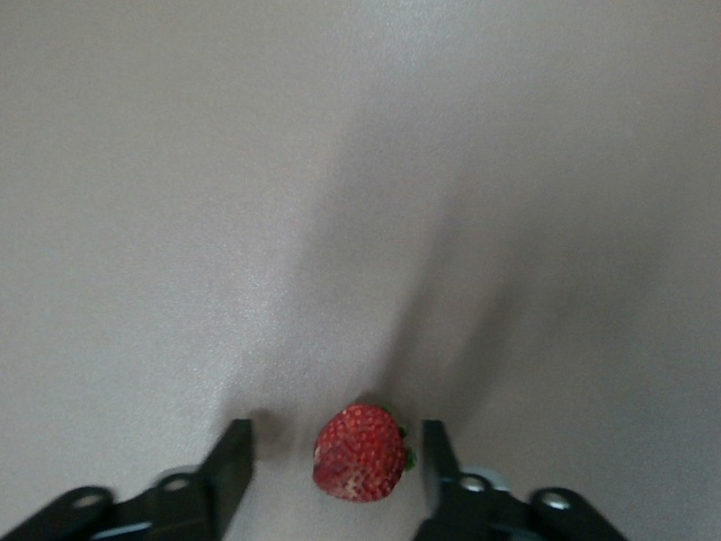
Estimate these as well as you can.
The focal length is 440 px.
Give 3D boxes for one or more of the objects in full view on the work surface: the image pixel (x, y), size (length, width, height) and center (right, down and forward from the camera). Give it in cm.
red strawberry: [361, 455], [3.1, 2.9, 1.9], [0.1, 6.2, 15.3] cm

